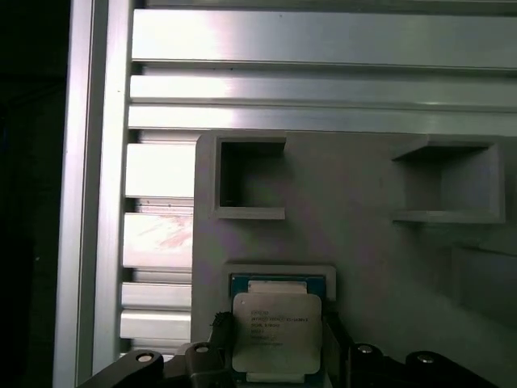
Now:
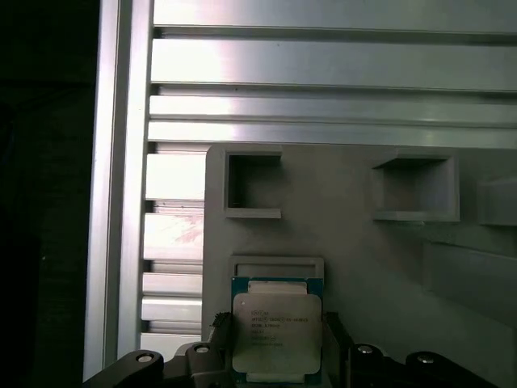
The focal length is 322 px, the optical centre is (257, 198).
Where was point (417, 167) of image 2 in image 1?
[445, 159]
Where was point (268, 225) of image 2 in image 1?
[269, 227]
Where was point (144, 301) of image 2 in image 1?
[123, 315]
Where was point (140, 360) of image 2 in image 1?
on the gripper
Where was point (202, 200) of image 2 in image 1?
[191, 198]
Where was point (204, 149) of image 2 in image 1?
[194, 139]
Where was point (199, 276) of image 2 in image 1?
[188, 286]
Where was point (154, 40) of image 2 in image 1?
[136, 11]
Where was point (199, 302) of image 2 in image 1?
[186, 317]
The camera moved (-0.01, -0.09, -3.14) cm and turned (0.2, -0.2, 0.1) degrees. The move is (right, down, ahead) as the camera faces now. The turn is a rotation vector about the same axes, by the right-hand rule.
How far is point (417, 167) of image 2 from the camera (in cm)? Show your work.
Same point in image 1: (445, 159)
Lens distortion: small
Corrected for the turn = (445, 159) rotated by (-0.2, 0.2, -0.1) degrees = (446, 160)
Parallax in x = 446 - 417 = 29 px
Pixels from centre = 446 - 257 = 189 px
Depth = (focal length * move right - pixels from centre * move ahead) / parallax = (322 * (-0.01) - 189 * (-3.14)) / 29 = (-3.22 - (-593.46)) / 29 = 590.24 / 29 = 20.4 cm
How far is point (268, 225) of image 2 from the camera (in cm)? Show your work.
Same point in image 1: (269, 227)
Lens distortion: small
Corrected for the turn = (269, 227) rotated by (-0.2, 0.2, -0.1) degrees = (270, 228)
Parallax in y = 228 - 225 = 3 px, too small to triangulate
Depth ≈ 20.6 cm
